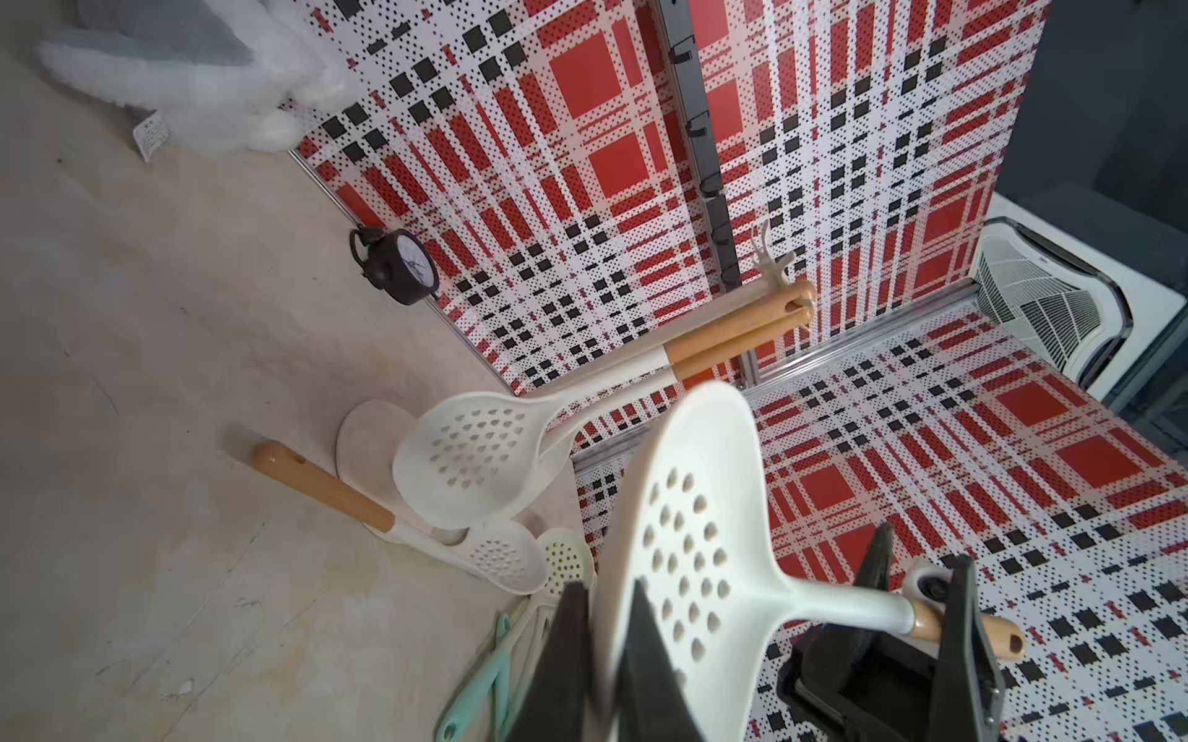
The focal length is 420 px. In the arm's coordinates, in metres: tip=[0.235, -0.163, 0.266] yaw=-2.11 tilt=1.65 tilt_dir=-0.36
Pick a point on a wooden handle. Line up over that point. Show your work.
Wooden handle: pixel (274, 459)
Spot straight below the gripper: below the image
Offset right in the image ≈ -0.042 m
Offset up in the image ≈ 0.171 m
Image right, in the arm's axes = (cos(yaw), sin(yaw)) = (cos(-2.11), sin(-2.11)) = (-0.513, -0.858)
Image up, in the arm's axes = (-sin(yaw), cos(yaw)) = (0.858, -0.513)
Move = offset right · image right + offset up · image up = -0.042 · (-0.513, -0.858) + 0.171 · (0.858, -0.513) = (0.168, -0.052) m
Target = tip + move = (0.235, -0.163) + (0.168, -0.052) = (0.403, -0.215) m
Distance to move = √(0.168² + (-0.052)²) = 0.176 m
Lined up before moving (within 0.02 m)? 0.176 ≥ 0.02, so no
